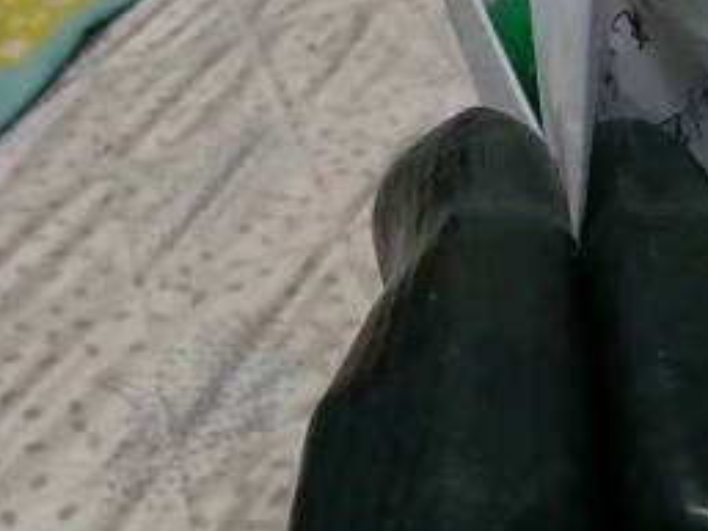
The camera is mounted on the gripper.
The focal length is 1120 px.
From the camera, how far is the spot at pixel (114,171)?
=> Approx. 62.1 centimeters.
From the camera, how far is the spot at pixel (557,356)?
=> Approx. 6.4 centimeters.
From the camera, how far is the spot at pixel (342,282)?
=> Approx. 54.3 centimeters.
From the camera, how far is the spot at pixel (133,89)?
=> Approx. 66.7 centimeters.
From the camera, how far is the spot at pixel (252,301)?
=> Approx. 54.3 centimeters.
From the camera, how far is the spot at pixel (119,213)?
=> Approx. 59.8 centimeters.
